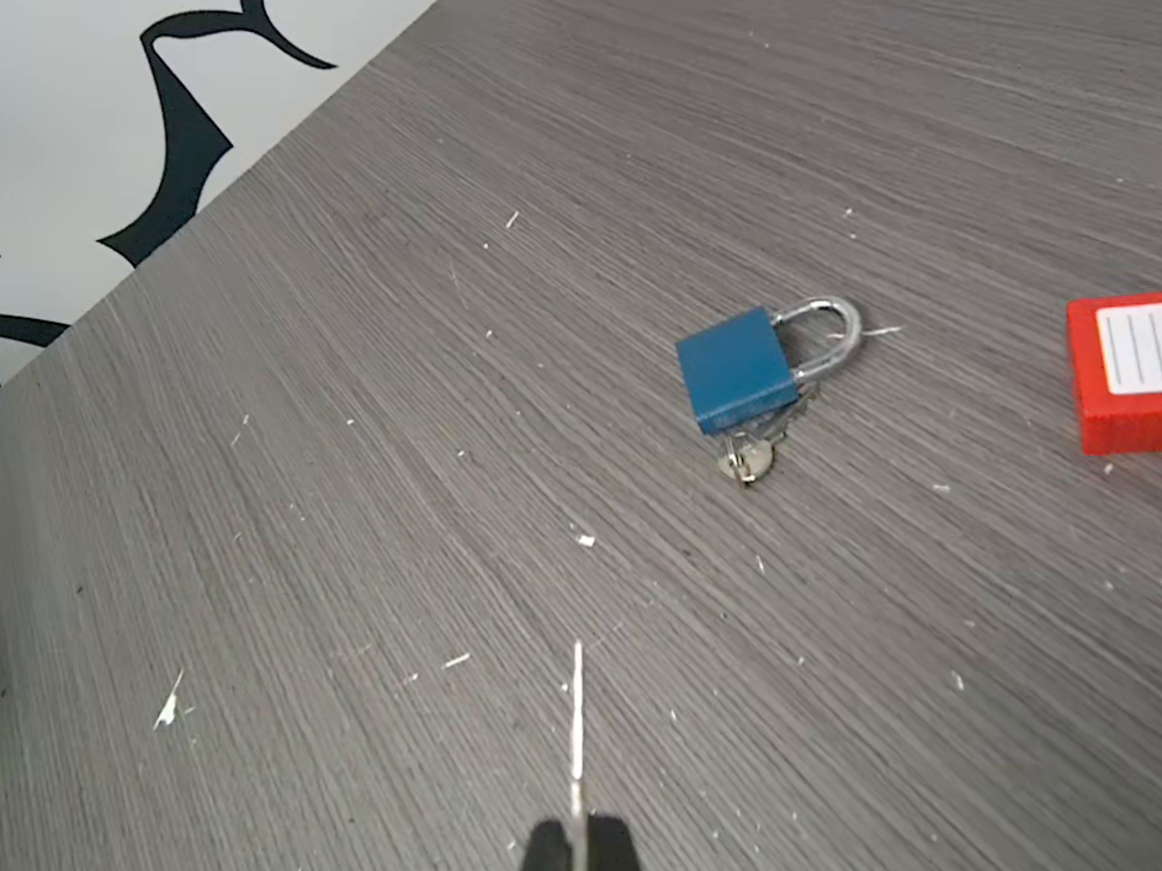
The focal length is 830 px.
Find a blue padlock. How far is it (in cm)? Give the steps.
Position in the image: (743, 382)
Edges: (688, 392), (862, 319)
Span in the image = √((862 - 688)² + (392 - 319)²) = 189 px
Real span ≈ 6.7 cm
Depth = focal length · real span / span in the image = 830 · 6.7 / 189 = 29.4 cm
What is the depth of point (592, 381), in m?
0.326
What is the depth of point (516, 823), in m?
0.242
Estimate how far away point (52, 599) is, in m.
0.392
